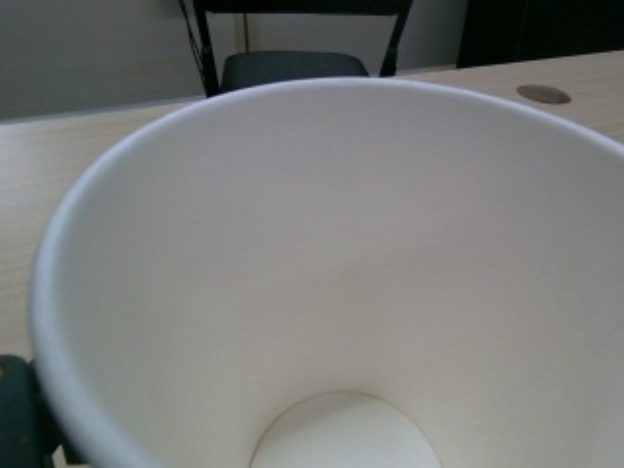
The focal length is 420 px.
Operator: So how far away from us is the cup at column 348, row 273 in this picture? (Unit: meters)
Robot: 0.10m
